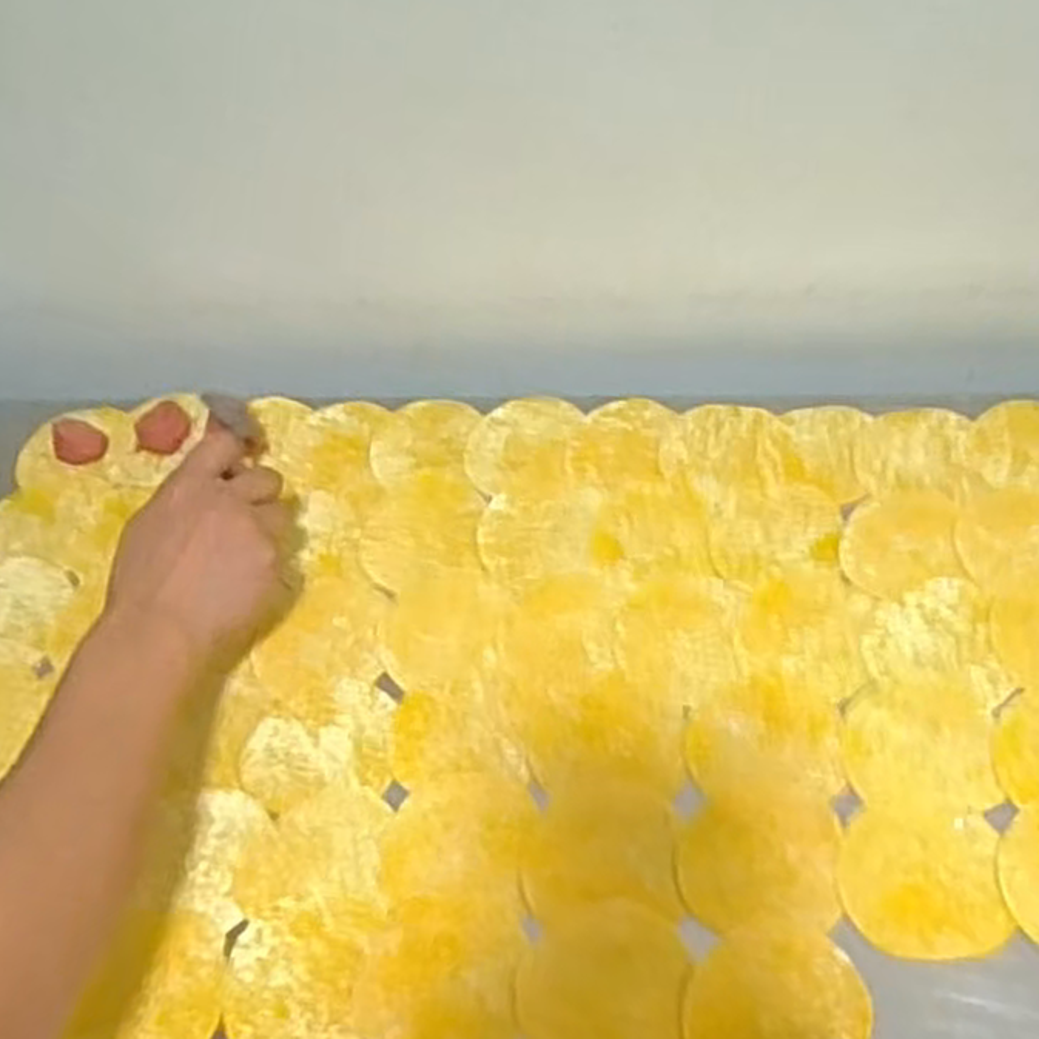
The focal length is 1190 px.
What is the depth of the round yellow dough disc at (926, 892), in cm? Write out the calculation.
Opposite edges: (838, 886), (999, 886)
Actual span ≈ 7.7 cm
Span in pixels = 999 - 838 = 161 px
Depth = focal length * actual span / span in pixels = 1190 * 7.7 / 161 = 56.9 cm
